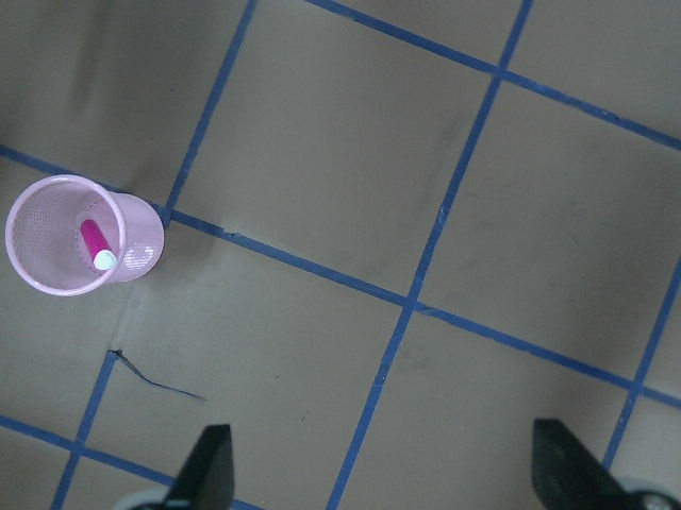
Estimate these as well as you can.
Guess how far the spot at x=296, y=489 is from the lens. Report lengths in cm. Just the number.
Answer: 47.7
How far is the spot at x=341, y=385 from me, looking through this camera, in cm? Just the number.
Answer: 47.6
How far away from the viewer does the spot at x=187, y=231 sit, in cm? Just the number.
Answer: 47.0
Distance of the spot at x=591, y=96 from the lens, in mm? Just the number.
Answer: 479
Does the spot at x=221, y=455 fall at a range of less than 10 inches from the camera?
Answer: yes
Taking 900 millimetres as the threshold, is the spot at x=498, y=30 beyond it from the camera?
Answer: no
